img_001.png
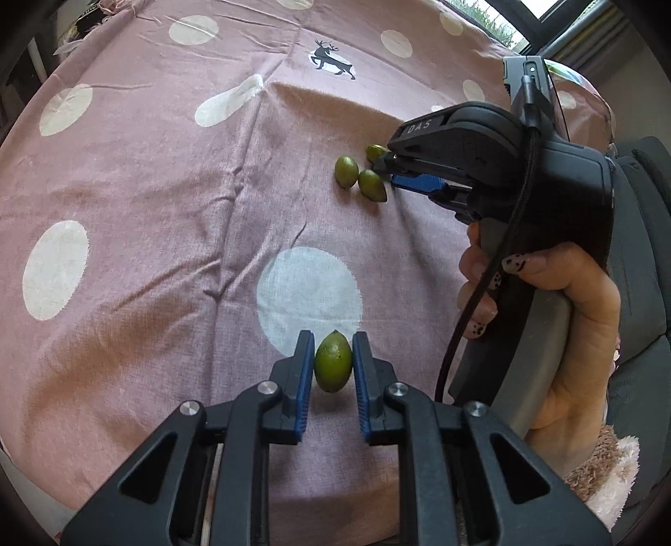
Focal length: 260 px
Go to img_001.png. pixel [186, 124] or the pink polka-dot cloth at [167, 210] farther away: Pixel [186, 124].
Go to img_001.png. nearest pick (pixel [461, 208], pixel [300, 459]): Pixel [300, 459].
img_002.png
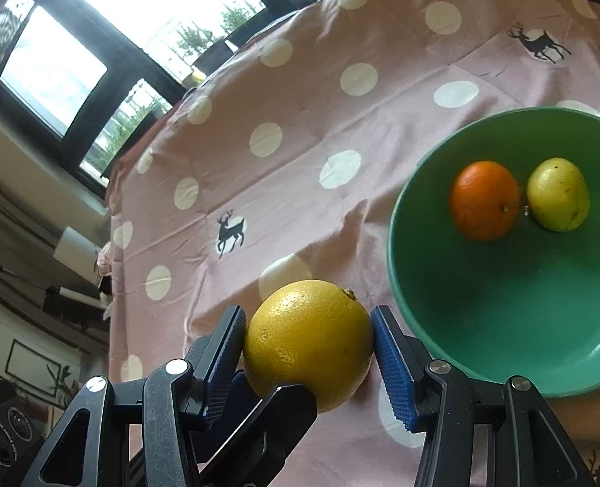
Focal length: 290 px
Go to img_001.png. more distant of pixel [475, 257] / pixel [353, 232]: Pixel [353, 232].
